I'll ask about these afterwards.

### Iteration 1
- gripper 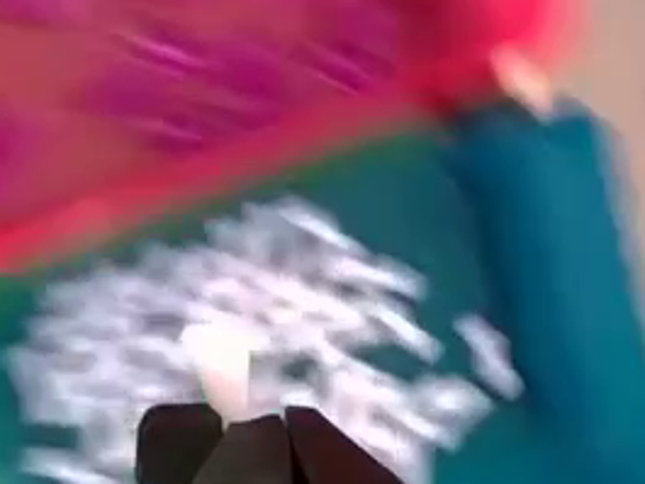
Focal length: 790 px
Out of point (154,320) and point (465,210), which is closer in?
Point (154,320), I think.

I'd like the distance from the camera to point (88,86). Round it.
The camera is 0.25 meters from point (88,86).

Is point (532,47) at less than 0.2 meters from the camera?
no


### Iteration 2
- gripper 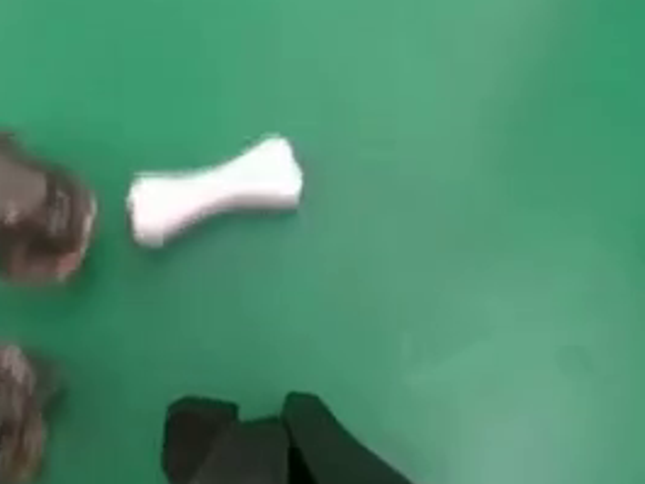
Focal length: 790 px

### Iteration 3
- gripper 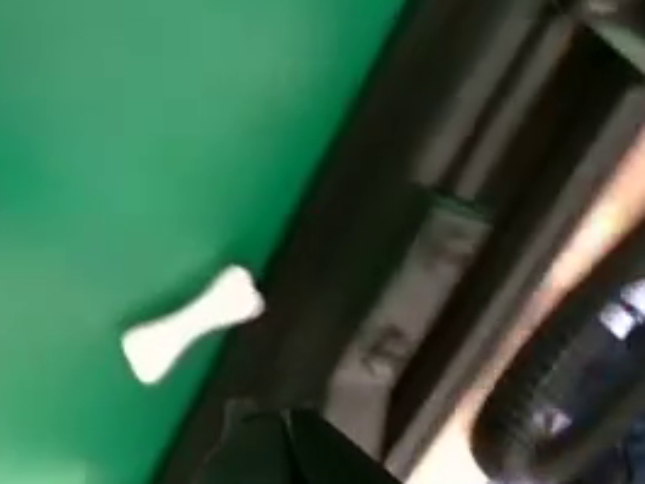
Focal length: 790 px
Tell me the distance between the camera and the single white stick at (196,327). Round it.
Roughly 0.12 meters.

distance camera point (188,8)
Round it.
0.10 meters.

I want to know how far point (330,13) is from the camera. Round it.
The depth is 0.11 meters.

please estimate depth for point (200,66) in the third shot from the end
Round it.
That's 0.26 meters.


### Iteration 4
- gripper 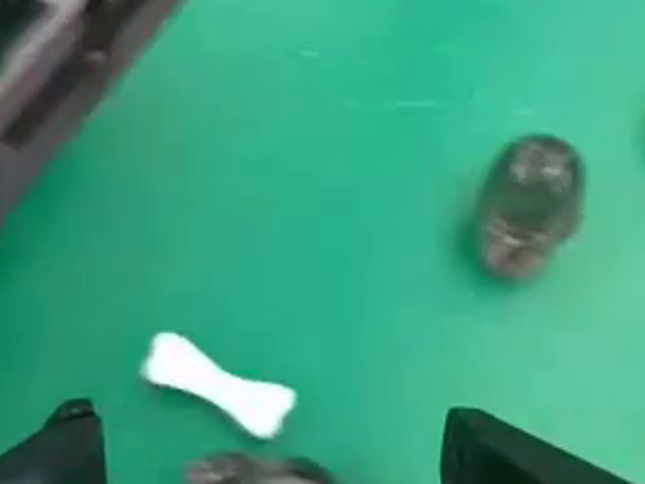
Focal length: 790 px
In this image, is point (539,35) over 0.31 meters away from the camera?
no

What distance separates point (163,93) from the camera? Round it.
The depth is 0.16 meters.

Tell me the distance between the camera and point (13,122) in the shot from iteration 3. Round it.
Around 0.09 meters.


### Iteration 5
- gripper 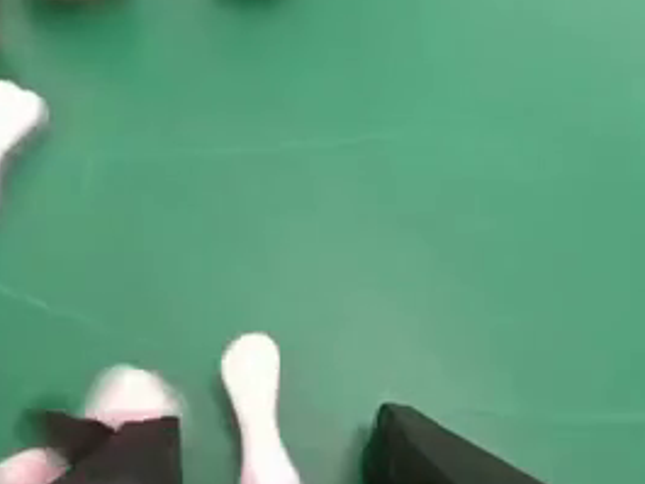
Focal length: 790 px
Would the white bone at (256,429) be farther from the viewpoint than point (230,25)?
no


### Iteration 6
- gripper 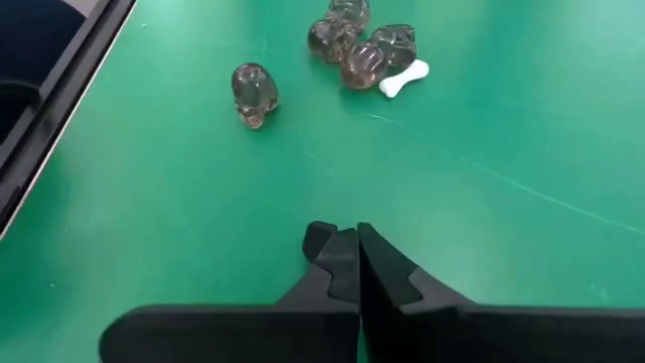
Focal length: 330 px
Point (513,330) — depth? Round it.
0.03 meters from the camera.

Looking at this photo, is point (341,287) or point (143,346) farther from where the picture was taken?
Point (341,287), by depth.

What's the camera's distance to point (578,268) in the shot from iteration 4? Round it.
The depth is 0.15 meters.

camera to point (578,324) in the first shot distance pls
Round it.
Maybe 0.28 meters.

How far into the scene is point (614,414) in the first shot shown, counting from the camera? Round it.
I'd estimate 0.28 meters.

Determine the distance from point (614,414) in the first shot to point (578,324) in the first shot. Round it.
Around 0.03 meters.

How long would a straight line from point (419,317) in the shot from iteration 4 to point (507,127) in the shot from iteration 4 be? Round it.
The distance is about 0.05 meters.

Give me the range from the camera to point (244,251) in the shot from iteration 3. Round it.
The depth is 0.12 meters.

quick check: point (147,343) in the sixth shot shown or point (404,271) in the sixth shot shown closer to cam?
The nearer one is point (147,343) in the sixth shot shown.

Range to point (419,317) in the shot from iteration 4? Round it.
Roughly 0.14 meters from the viewpoint.

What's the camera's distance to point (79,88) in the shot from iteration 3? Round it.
Roughly 0.09 meters.

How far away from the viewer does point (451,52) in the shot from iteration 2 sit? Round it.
The camera is 0.13 meters from point (451,52) in the shot from iteration 2.

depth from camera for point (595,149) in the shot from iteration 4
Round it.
Looks like 0.17 meters.

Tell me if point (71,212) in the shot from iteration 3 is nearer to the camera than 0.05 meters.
no

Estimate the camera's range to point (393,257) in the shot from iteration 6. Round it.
0.08 meters.

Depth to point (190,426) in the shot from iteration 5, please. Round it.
I'd estimate 0.11 meters.

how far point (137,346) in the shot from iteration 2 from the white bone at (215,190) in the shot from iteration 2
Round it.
About 0.02 meters apart.

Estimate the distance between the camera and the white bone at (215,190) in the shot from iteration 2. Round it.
It's 0.11 meters away.

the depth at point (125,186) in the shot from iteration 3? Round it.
Looks like 0.10 meters.

